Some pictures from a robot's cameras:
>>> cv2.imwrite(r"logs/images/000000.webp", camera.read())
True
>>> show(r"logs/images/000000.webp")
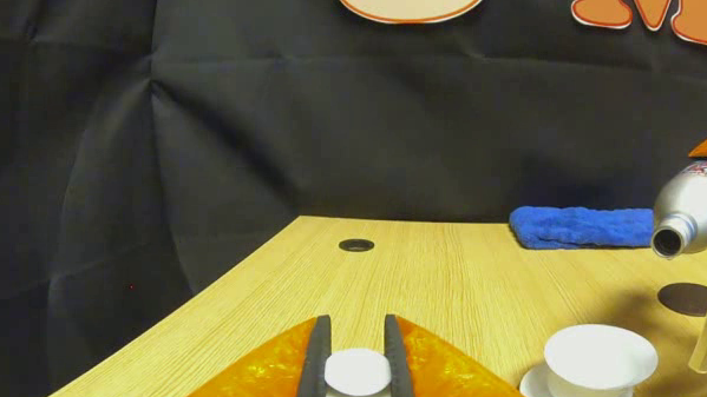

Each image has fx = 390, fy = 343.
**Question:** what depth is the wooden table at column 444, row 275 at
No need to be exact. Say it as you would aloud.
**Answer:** Forty-nine centimetres.

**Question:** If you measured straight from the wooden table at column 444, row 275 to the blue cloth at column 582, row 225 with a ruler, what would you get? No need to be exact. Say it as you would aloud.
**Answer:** Twenty-seven centimetres.

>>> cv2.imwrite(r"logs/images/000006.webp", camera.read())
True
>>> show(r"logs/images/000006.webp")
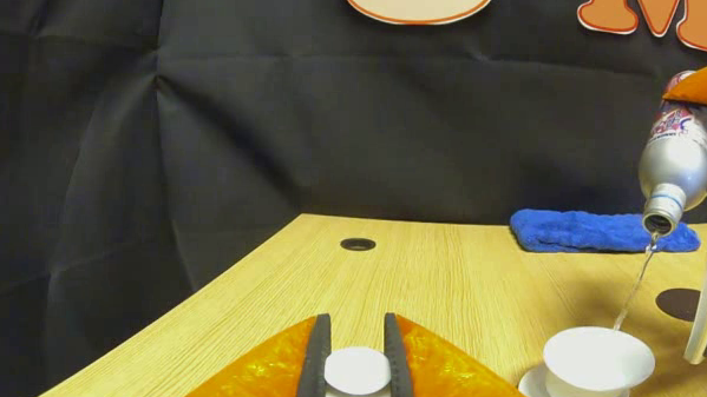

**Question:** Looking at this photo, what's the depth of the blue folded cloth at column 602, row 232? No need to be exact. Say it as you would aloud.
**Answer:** Fifty-four centimetres.

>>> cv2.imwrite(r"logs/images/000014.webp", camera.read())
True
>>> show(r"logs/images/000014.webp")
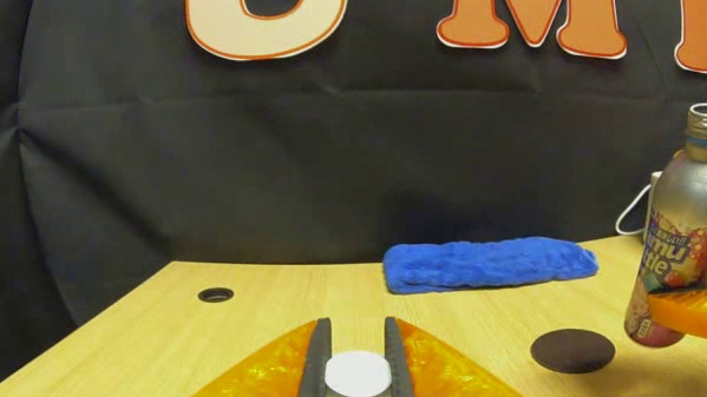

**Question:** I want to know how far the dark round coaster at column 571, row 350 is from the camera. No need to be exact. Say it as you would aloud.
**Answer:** Thirty-four centimetres.

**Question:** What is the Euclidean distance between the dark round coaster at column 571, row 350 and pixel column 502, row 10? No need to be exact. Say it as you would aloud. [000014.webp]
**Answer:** Fifty-six centimetres.

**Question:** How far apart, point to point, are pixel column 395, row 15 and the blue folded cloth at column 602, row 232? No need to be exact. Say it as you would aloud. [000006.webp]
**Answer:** Fifty-six centimetres.

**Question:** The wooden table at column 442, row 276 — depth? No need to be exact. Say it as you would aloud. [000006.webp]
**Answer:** Fifty centimetres.

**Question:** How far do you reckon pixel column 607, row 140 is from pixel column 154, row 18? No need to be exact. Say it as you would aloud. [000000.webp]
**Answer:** Eighty-seven centimetres.

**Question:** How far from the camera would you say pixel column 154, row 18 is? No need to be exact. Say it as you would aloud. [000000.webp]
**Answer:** Fifty-five centimetres.

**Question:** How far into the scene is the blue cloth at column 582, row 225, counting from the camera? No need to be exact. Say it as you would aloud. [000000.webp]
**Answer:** Fifty-five centimetres.

